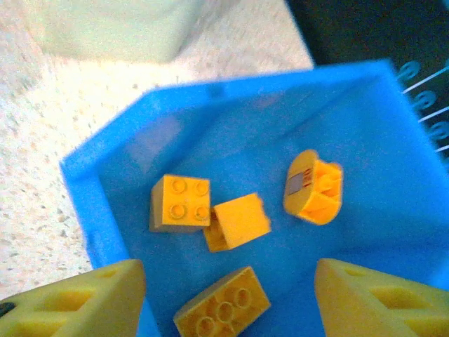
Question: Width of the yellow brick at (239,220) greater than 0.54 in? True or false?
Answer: True

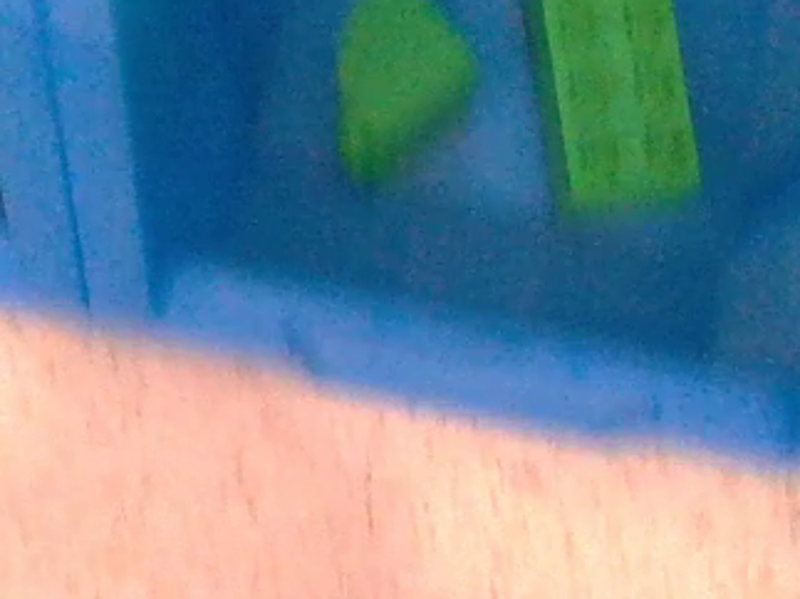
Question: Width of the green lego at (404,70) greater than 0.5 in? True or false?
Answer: True

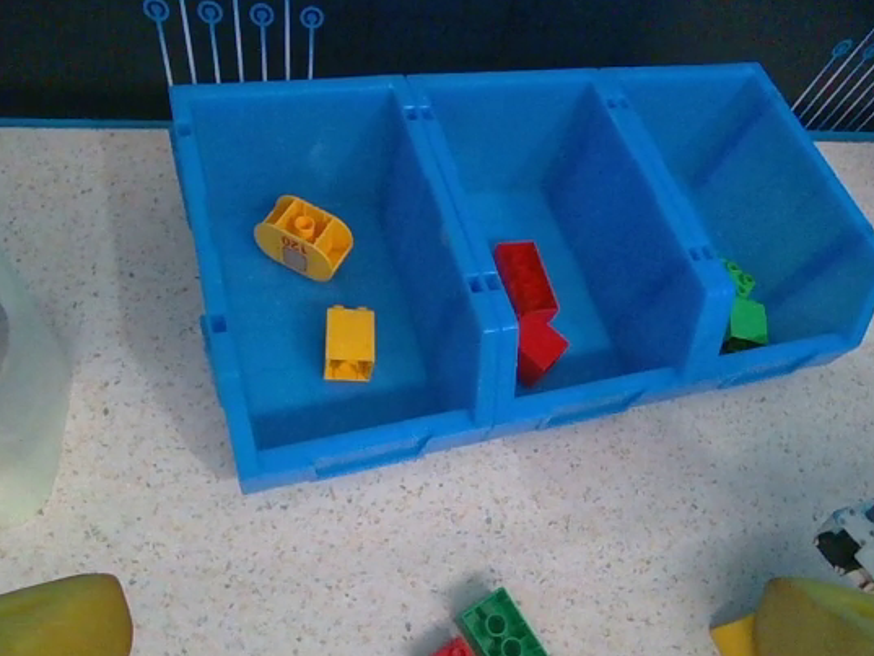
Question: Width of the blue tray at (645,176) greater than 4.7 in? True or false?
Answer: True

